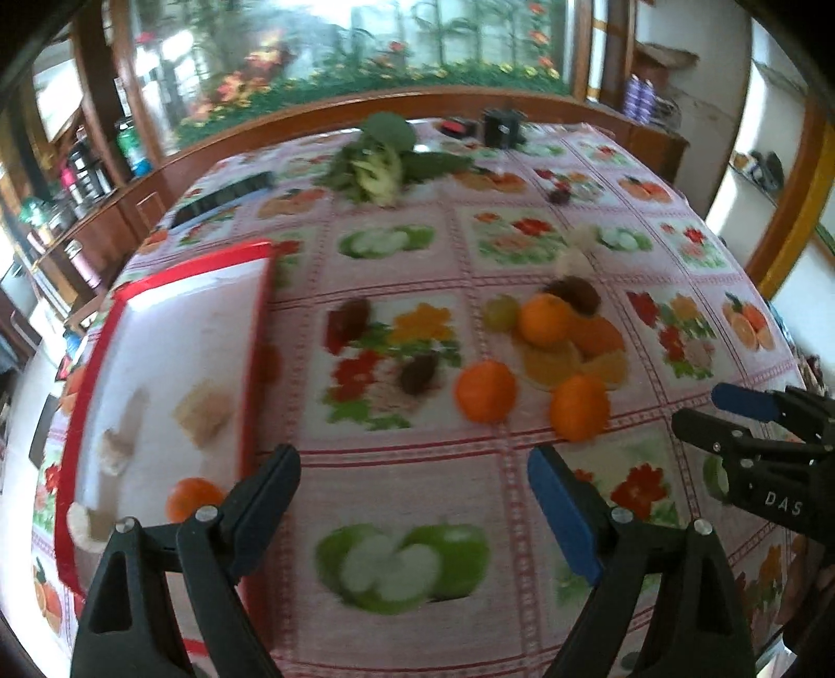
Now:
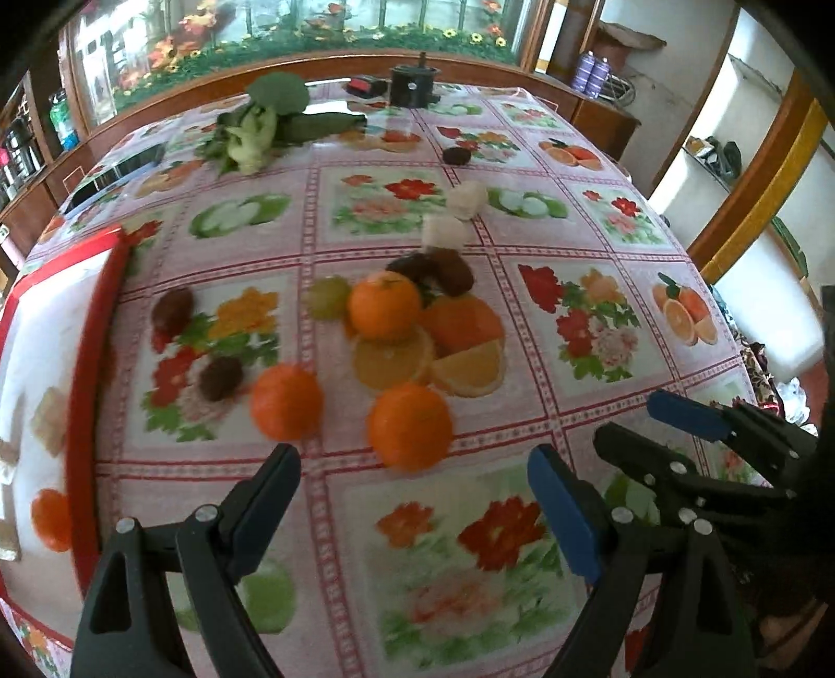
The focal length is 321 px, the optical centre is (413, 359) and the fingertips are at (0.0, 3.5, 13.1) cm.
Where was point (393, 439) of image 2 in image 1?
[573, 418]
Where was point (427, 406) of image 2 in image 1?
[594, 390]
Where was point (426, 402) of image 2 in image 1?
[593, 388]
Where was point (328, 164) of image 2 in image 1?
[456, 201]
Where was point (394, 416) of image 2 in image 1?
[573, 401]
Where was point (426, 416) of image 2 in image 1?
[596, 400]
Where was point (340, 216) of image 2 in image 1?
[484, 248]
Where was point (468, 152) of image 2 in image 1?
[566, 193]
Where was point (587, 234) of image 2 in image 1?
[669, 263]
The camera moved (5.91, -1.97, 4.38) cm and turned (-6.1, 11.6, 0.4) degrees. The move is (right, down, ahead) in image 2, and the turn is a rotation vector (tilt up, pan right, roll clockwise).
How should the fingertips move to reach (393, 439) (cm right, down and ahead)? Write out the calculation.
Match in image 1: (573, 418)
Lens distortion: too large to triangulate
Estimated depth ≈ 11.8 cm
Right of the camera = (x - centre x) * depth / focal length = (393 - 413) * 11.8 / 321 = -0.7 cm
Down from the camera = (y - centre y) * depth / focal length = (439 - 359) * 11.8 / 321 = 2.9 cm
Offset = (right, down, depth) - fingertips = (-0.7, 2.9, 11.8) - (0.0, 3.5, 13.1) = (-0.7, -0.6, -1.3) cm
Between the fingers? yes
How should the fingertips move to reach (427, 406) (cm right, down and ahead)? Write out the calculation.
Match in image 1: (594, 390)
Lens distortion: too large to triangulate
Estimated depth ≈ 12.6 cm
Right of the camera = (x - centre x) * depth / focal length = (427 - 413) * 12.6 / 321 = 0.5 cm
Down from the camera = (y - centre y) * depth / focal length = (406 - 359) * 12.6 / 321 = 1.8 cm
Offset = (right, down, depth) - fingertips = (0.5, 1.8, 12.6) - (0.0, 3.5, 13.1) = (0.5, -1.7, -0.5) cm
Between the fingers? maybe
